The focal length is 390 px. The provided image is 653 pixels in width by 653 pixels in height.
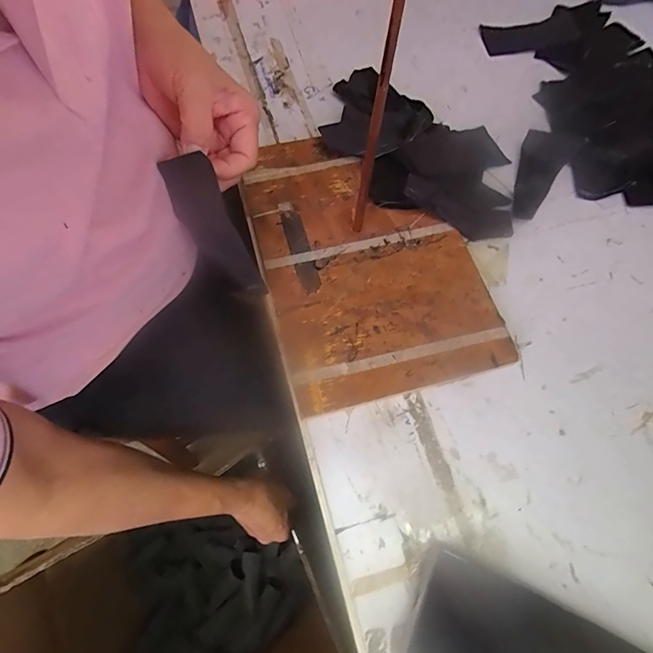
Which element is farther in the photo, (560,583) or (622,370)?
(622,370)

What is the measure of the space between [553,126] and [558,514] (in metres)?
0.391

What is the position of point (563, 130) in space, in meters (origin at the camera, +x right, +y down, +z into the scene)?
(0.254, -0.210, 0.414)

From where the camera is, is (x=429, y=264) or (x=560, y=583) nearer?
(x=560, y=583)

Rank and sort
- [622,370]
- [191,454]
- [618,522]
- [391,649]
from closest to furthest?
[391,649], [618,522], [622,370], [191,454]

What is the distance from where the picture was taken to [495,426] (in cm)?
29.4

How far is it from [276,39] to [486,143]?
28.8 centimetres

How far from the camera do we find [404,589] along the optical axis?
25.0 centimetres

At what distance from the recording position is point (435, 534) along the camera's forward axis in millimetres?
263

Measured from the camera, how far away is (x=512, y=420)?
0.971 feet

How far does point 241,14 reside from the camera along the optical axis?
0.494 metres

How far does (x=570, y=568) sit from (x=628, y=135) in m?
0.423

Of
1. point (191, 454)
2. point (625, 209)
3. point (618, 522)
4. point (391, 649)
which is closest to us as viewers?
point (391, 649)

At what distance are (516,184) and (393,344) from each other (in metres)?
0.216

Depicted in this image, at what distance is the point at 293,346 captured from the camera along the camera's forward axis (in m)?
0.306

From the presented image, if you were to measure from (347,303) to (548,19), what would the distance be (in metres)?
0.531

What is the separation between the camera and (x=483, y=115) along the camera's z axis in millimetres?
434

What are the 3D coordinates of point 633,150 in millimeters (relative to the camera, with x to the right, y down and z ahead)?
(318, -182, 400)

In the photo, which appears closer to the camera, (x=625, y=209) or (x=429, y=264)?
(x=429, y=264)

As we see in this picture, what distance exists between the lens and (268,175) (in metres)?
0.372

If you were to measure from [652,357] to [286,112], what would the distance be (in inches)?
16.61

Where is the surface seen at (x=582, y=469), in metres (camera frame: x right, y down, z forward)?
(0.187, 0.105, 0.282)

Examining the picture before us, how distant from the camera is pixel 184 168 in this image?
0.275m
